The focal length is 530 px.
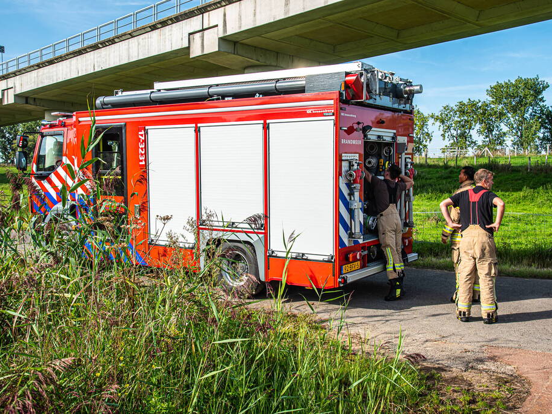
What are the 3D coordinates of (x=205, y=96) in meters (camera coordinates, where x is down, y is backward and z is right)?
(-1.65, -7.93, -1.06)

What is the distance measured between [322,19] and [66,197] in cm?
1445

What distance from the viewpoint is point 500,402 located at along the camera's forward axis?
13.4 feet

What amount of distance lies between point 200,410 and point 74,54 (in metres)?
28.5

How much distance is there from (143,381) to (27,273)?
60.1 inches

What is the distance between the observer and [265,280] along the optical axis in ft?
23.4

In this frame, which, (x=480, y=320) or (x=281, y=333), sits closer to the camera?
(x=281, y=333)

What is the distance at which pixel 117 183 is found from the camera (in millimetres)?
6024

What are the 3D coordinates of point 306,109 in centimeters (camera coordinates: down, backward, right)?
(-123, -666, 39)

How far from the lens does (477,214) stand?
635cm

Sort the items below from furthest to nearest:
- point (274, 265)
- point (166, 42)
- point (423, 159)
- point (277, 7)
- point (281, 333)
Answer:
point (423, 159)
point (166, 42)
point (277, 7)
point (274, 265)
point (281, 333)

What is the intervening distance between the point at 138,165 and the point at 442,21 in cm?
1341

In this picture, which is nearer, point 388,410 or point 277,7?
point 388,410

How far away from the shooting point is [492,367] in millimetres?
4845

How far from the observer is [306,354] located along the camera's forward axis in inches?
152

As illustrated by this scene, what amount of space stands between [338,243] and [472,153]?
42.1 metres

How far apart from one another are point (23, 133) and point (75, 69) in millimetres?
20592

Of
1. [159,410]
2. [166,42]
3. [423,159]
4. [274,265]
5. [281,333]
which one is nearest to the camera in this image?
[159,410]

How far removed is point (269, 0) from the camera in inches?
676

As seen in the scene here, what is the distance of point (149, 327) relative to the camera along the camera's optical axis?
11.4 feet

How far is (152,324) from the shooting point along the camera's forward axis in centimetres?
346

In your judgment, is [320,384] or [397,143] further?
[397,143]

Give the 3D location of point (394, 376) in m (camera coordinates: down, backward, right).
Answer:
(1.20, -3.73, 0.84)
